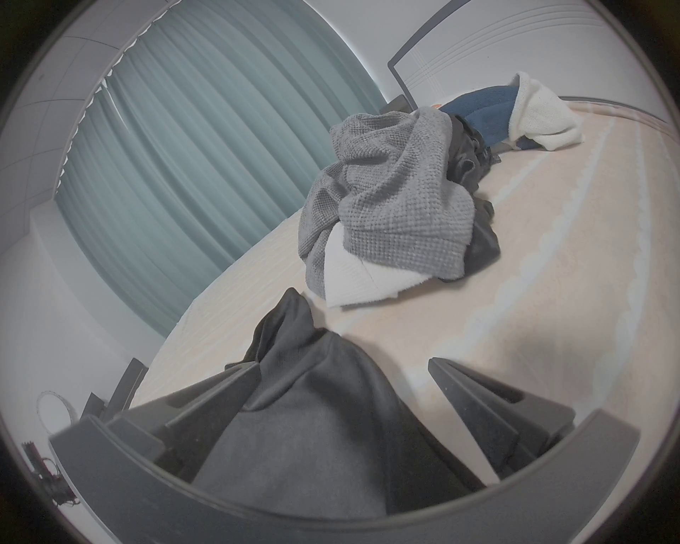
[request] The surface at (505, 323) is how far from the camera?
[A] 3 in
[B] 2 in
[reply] A
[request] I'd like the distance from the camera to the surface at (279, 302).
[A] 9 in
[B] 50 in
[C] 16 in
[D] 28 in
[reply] A
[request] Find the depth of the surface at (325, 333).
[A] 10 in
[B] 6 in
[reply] B
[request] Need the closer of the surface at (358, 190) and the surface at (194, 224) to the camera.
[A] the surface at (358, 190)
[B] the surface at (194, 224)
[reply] A
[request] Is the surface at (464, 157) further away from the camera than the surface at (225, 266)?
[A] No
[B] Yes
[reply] A
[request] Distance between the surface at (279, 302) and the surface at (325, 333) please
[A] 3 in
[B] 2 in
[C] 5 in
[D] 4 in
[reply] D
